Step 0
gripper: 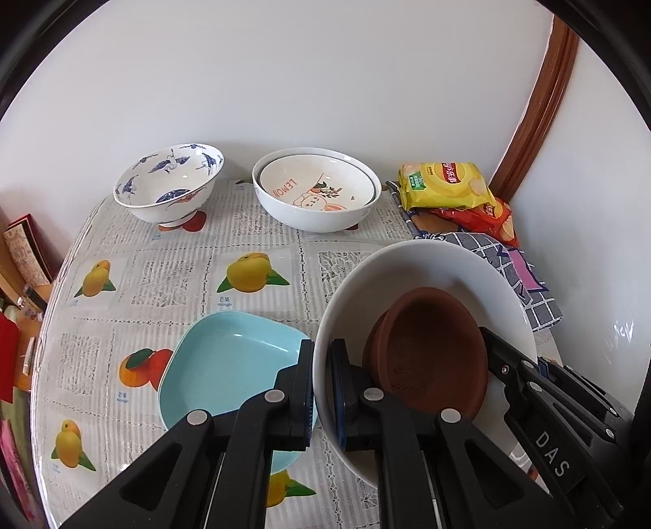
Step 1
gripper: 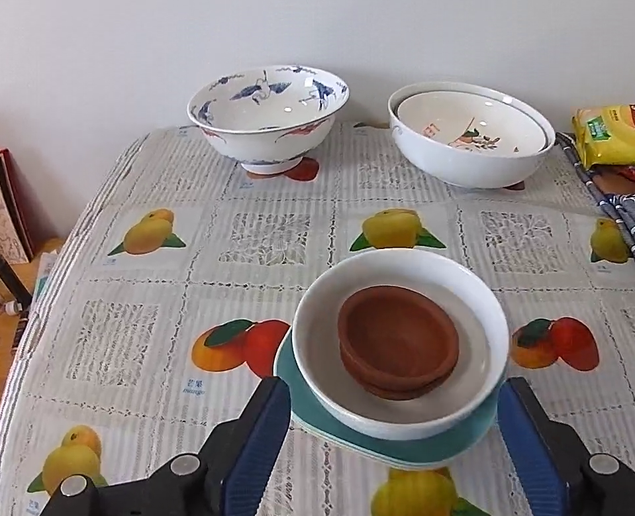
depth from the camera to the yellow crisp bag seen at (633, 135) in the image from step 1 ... 391mm
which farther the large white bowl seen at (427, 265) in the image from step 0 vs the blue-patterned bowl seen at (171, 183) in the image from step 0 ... the blue-patterned bowl
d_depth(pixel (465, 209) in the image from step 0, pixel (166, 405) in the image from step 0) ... 233mm
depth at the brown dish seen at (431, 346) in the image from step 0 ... 121mm
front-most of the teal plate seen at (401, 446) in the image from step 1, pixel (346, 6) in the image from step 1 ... the teal plate seen at (401, 446) in the image from step 1
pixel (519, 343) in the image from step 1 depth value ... 287mm
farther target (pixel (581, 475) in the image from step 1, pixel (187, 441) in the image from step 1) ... pixel (187, 441) in the image from step 1
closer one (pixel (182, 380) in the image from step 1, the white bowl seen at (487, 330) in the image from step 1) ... the white bowl seen at (487, 330) in the image from step 1
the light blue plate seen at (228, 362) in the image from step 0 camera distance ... 229mm
